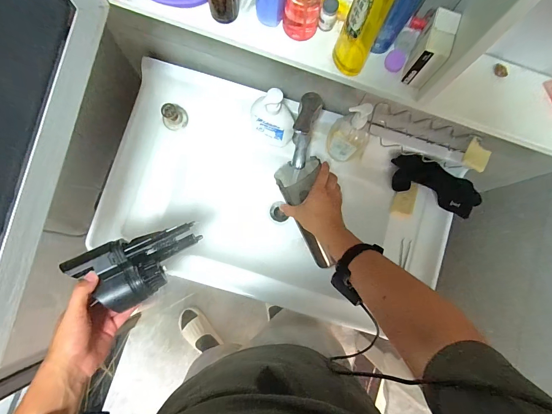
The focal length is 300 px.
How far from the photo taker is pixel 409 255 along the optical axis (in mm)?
738

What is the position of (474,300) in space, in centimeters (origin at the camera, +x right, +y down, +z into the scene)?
(51.7, 24.3, 76.0)

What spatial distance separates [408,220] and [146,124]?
2.256 feet

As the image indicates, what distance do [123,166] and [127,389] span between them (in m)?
1.194

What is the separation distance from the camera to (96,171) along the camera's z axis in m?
0.824

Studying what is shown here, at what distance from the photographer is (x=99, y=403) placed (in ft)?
4.377

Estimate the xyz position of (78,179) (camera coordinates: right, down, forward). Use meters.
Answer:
(-0.499, -0.068, 0.789)

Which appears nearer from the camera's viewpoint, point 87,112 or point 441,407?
point 441,407

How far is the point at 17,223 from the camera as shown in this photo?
0.347 metres

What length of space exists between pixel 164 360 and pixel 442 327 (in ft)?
4.694

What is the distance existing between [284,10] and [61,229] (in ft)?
2.440

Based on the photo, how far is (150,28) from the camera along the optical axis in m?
0.665

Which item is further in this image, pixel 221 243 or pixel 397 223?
pixel 221 243

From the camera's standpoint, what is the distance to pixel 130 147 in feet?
2.453

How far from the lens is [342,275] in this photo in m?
0.510

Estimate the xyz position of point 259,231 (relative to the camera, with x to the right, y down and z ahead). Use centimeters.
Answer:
(-4.7, 7.4, 88.3)

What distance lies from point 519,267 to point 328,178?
49.1 centimetres

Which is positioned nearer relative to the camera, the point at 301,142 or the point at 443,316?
the point at 443,316

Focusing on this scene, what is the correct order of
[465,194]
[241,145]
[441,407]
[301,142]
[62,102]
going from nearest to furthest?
[441,407]
[62,102]
[301,142]
[465,194]
[241,145]

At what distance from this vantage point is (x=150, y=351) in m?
1.435

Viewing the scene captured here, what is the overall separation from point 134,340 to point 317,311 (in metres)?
1.137

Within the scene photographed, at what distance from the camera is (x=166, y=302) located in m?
1.485

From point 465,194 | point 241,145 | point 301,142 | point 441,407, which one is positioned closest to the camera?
point 441,407
